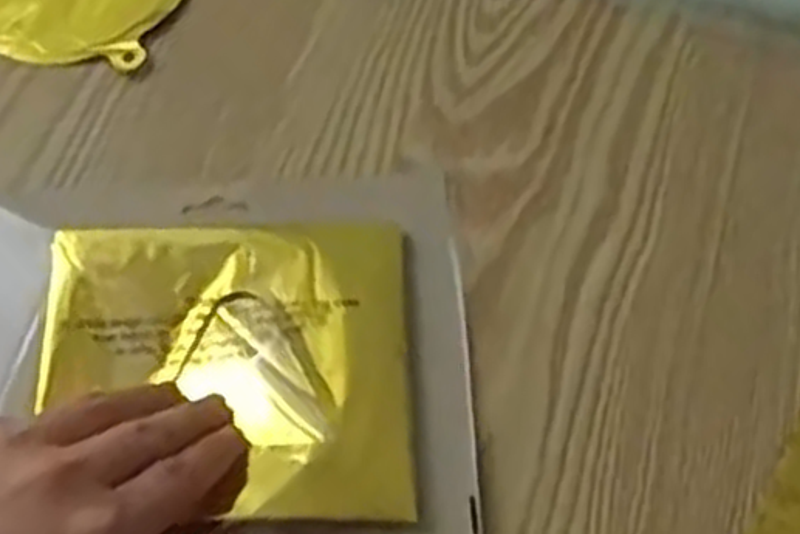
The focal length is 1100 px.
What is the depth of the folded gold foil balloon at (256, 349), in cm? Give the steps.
Edge pixels: (36, 377), (410, 377)
Actual size ≈ 14.2 cm
Size in the image = 410 − 36 = 374 px
Distance from the camera = focal length × actual size / size in the image = 1100 × 14.2 / 374 = 41.8 cm
